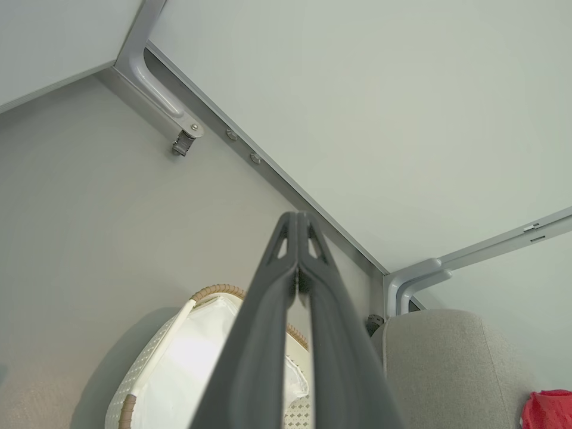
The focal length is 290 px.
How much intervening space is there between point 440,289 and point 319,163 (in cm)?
59.6

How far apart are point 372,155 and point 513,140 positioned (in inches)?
11.35

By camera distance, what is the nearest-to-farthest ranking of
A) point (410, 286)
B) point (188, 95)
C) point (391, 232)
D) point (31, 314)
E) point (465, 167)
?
point (31, 314), point (465, 167), point (188, 95), point (391, 232), point (410, 286)

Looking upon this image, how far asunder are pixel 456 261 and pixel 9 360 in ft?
3.206

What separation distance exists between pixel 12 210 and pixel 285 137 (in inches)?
20.73

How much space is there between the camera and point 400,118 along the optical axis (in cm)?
61.6

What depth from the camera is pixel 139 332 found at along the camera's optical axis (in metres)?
0.451

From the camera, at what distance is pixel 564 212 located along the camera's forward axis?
0.665 m

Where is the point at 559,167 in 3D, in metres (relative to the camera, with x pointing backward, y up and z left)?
(-0.601, 0.101, -0.594)

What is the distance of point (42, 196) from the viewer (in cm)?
43.6

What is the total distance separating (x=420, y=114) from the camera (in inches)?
23.58

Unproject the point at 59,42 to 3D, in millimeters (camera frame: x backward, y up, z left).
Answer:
(-371, 232, 304)

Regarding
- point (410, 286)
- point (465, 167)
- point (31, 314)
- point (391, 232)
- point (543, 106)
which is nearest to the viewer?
point (31, 314)

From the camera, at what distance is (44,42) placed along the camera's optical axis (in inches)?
13.78

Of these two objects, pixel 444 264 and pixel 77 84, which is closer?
pixel 77 84

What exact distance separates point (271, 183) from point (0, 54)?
618 millimetres

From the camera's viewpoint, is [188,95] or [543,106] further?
[188,95]

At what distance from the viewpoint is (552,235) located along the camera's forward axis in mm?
708

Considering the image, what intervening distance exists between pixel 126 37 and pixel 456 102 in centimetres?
63.9

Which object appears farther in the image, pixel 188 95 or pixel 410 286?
pixel 410 286

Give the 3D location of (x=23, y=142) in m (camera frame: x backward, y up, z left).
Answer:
(-0.449, 0.115, 0.419)

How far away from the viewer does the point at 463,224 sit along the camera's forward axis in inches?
29.62

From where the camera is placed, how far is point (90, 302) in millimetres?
426
